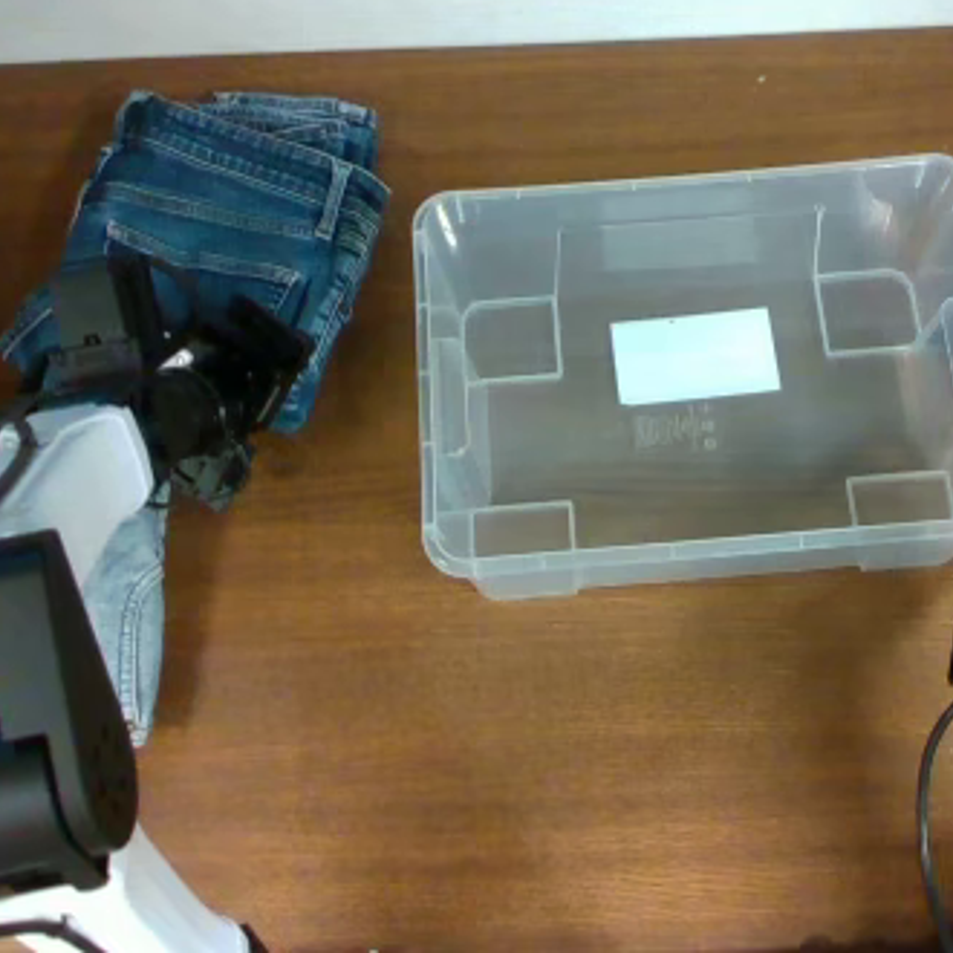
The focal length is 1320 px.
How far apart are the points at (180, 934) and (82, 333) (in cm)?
33.0
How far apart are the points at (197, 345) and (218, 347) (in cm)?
1.5
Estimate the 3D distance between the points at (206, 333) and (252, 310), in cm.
3.4
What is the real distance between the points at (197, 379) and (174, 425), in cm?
10.4
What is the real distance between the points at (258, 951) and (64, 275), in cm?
38.4
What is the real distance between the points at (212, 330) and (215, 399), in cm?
5.7
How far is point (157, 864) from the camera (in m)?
0.605
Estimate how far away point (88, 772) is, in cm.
48.3
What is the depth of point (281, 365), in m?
0.862
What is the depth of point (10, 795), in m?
0.478
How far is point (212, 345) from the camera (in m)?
0.860
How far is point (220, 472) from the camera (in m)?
0.870
